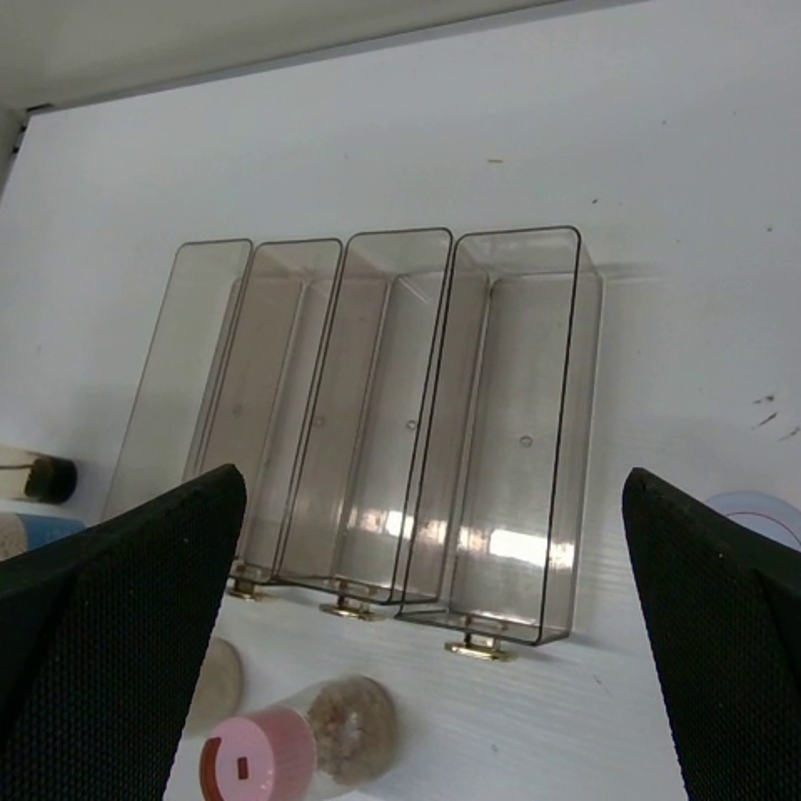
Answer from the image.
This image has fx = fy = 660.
### Would the gripper have to move left or right to meet the jar at (326,741)?
left

